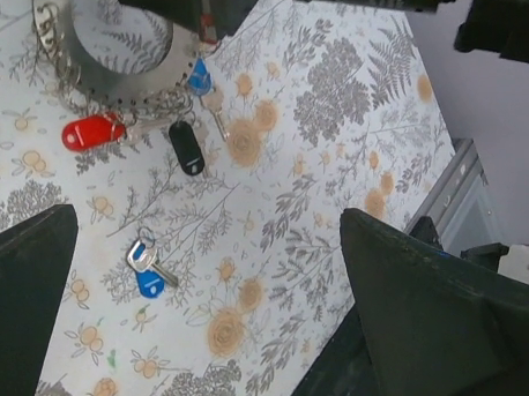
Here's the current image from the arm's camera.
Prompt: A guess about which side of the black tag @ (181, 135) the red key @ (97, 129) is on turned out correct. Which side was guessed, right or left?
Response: left

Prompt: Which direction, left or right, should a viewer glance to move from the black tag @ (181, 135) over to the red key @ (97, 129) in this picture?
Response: left

